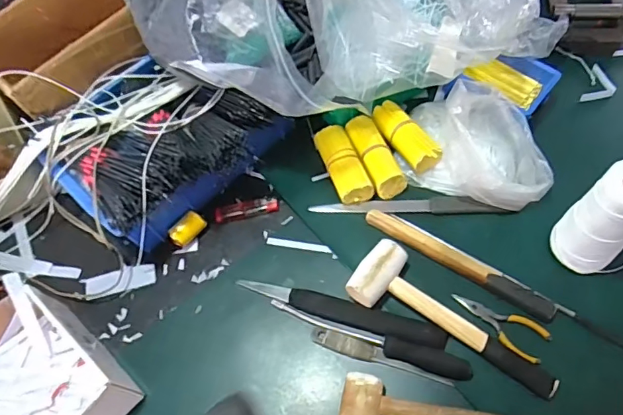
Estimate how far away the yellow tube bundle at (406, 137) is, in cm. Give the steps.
Edge pixels: (378, 105), (433, 167)
Physical size across the line of sight: about 11.6 cm
Apparent size = sqrt((433 - 378)^2 + (167 - 105)^2) = 83 px
Focal length: about 480 px
Distance = focal length * physical size / apparent size = 480 * 11.6 / 83 = 67.1 cm
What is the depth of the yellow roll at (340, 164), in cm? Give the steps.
Edge pixels: (325, 127), (360, 202)
Physical size across the line of sight: about 11.5 cm
Apparent size = sqrt((360 - 325)^2 + (202 - 127)^2) = 83 px
Distance = focal length * physical size / apparent size = 480 * 11.5 / 83 = 66.5 cm
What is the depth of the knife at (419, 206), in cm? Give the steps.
Edge pixels: (308, 208), (500, 208)
Physical size across the line of sight: about 26.2 cm
Apparent size = 500 - 308 = 192 px
Distance = focal length * physical size / apparent size = 480 * 26.2 / 192 = 65.5 cm
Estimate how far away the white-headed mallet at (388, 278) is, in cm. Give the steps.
Edge pixels: (372, 248), (550, 399)
Physical size across the line of sight: about 27.3 cm
Apparent size = sqrt((550 - 372)^2 + (399 - 248)^2) = 233 px
Distance = focal length * physical size / apparent size = 480 * 27.3 / 233 = 56.2 cm
